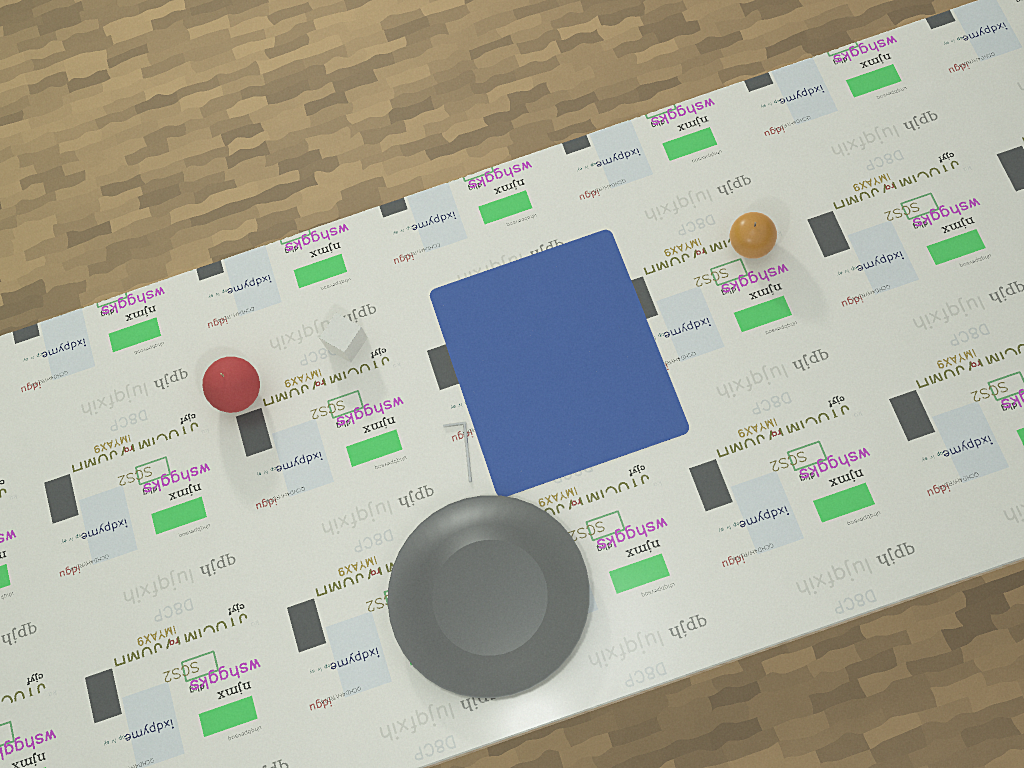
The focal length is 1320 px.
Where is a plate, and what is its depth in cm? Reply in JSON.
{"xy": [488, 596], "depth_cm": 174.7}
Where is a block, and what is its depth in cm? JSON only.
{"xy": [343, 337], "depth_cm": 184.5}
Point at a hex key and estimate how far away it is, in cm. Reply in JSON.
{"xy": [466, 445], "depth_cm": 181.8}
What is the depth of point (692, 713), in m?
2.53
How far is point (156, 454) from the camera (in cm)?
186.4
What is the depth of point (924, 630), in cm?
253.2
